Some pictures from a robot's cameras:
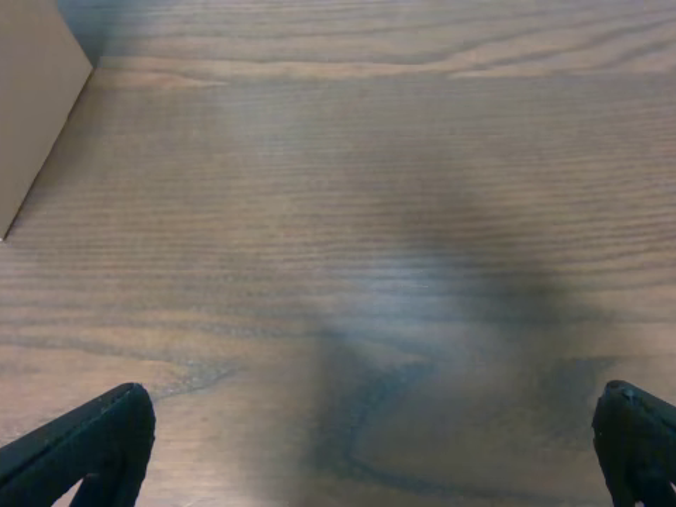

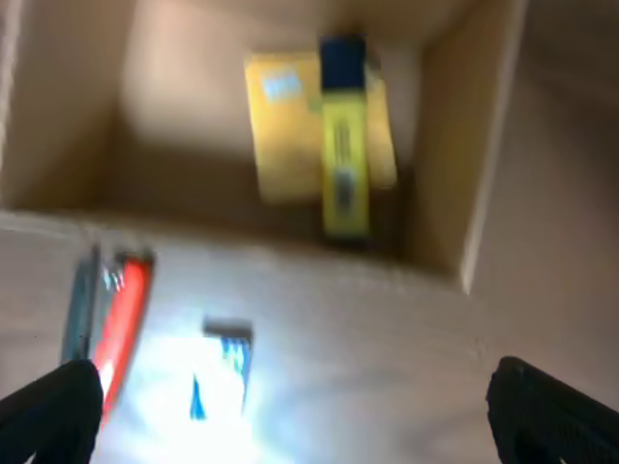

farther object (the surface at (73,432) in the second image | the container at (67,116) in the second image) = container at (67,116) in the second image
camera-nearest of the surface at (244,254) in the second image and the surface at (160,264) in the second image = surface at (244,254) in the second image
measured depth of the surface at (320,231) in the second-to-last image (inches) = 9.0
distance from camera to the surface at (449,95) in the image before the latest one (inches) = 10.7
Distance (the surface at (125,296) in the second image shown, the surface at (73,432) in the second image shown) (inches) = 6.7
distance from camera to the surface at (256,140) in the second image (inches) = 9.5
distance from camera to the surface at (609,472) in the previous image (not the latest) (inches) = 3.4
